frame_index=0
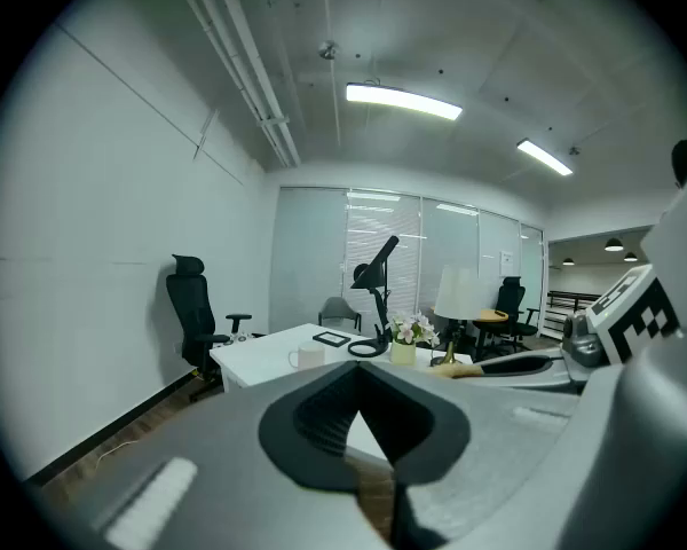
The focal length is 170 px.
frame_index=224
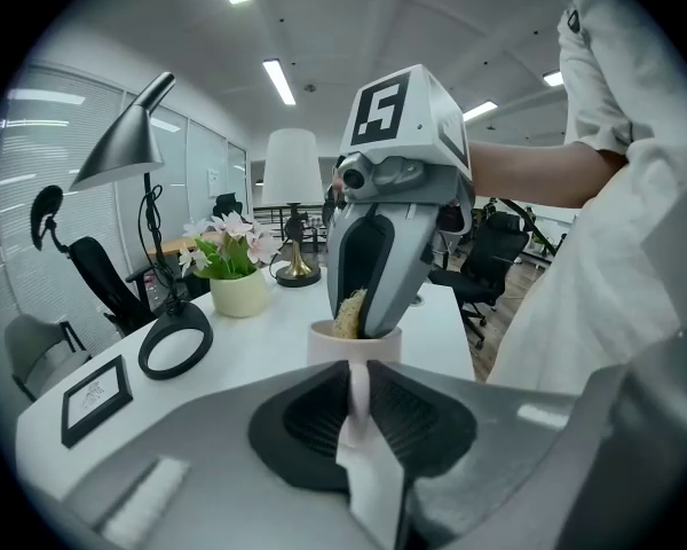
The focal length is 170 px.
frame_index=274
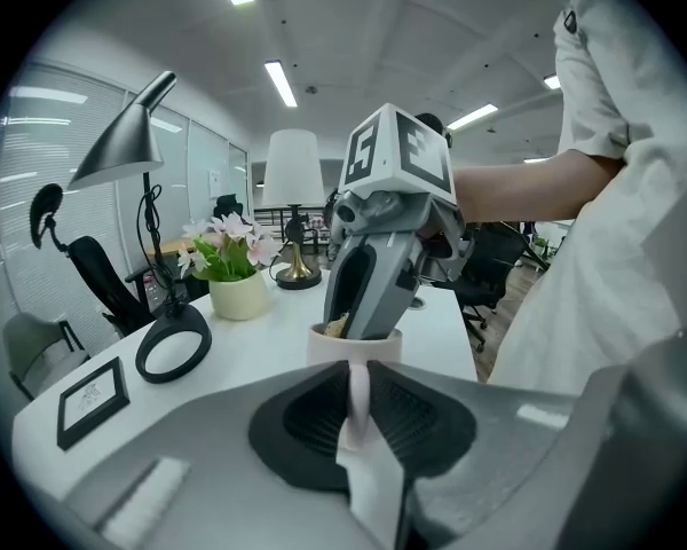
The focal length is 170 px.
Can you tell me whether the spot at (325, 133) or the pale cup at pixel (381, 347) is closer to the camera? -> The pale cup at pixel (381, 347)
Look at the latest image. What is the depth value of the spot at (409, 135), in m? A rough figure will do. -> About 0.1 metres
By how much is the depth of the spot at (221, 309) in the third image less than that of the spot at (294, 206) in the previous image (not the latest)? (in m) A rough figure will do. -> 0.1 metres
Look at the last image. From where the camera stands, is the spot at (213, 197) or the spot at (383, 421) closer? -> The spot at (383, 421)
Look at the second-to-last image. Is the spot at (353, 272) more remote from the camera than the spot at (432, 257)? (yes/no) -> Yes
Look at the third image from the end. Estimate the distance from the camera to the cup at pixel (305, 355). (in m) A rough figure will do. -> About 0.5 metres
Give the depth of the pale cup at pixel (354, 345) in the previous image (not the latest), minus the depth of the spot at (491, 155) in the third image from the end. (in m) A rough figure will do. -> -1.9 metres
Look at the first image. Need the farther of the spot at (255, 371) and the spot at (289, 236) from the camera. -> The spot at (289, 236)
